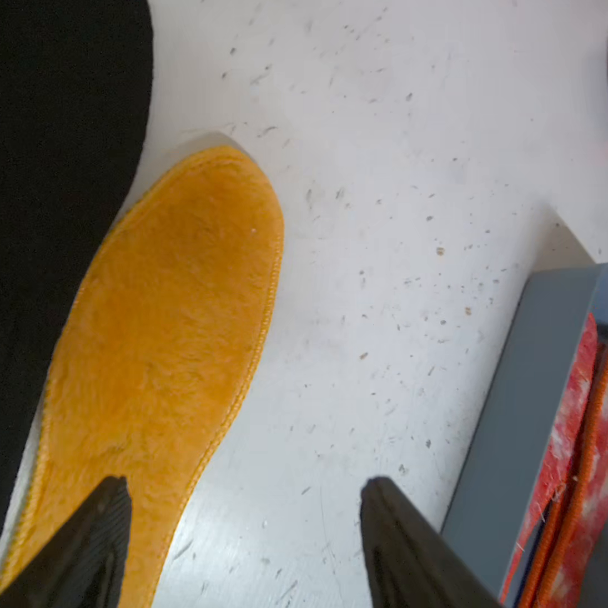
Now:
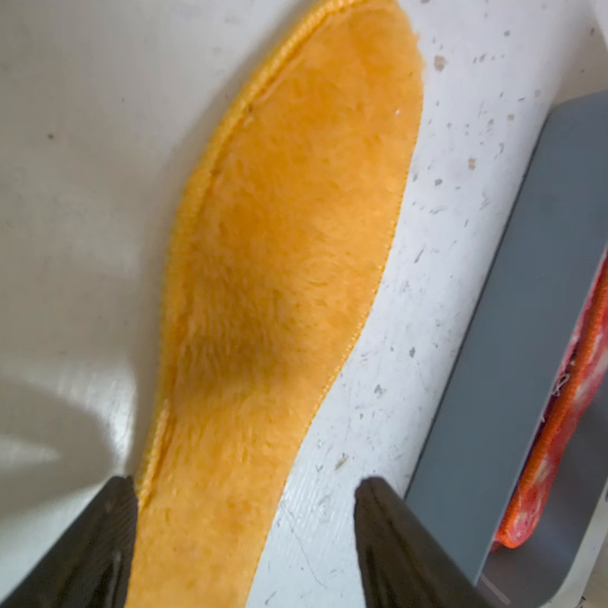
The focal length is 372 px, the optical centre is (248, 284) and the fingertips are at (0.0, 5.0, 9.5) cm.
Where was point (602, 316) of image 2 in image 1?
[595, 438]
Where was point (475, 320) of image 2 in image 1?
[479, 427]
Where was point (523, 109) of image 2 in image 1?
[506, 275]
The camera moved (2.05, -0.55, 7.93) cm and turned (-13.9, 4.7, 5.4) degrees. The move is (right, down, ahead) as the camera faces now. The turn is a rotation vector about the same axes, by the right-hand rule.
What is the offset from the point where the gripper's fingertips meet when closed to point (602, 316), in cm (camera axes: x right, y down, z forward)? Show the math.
Same point in image 1: (595, 438)
Lens distortion: small
Without the rotation = (595, 438) rotated by (13.9, -4.7, -5.4) degrees = (533, 306)
Parallax in x = 533 - 602 = -69 px
Pixels from centre = 533 - 248 = 285 px
Depth = (focal length · move right - pixels from centre · move ahead) / parallax = (372 · 2.05 - 285 · 7.93) / (-69) = (762.6 - 2260.05) / (-69) = -1497.45 / (-69) = 21.7 cm
Right of the camera ≈ 20.7 cm
Down from the camera ≈ 1.7 cm
From the fingertips = (right, down, depth) - fingertips = (20.7, 1.7, 21.7) - (0.0, 5.0, 9.5) = (20.7, -3.3, 12.2) cm
Between the fingers? no
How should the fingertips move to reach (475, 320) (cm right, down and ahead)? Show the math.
Same point in image 1: (479, 427)
Lens distortion: small
Without the rotation = (479, 427) rotated by (13.9, -4.7, -5.4) degrees = (435, 308)
Parallax in x = 435 - 475 = -40 px
Pixels from centre = 435 - 248 = 187 px
Depth = (focal length · move right - pixels from centre · move ahead) / parallax = (372 · 2.05 - 187 · 7.93) / (-40) = (762.6 - 1482.91) / (-40) = -720.31 / (-40) = 18.0 cm
Right of the camera ≈ 11.1 cm
Down from the camera ≈ 1.6 cm
From the fingertips = (right, down, depth) - fingertips = (11.1, 1.6, 18.0) - (0.0, 5.0, 9.5) = (11.1, -3.4, 8.5) cm
Between the fingers? no
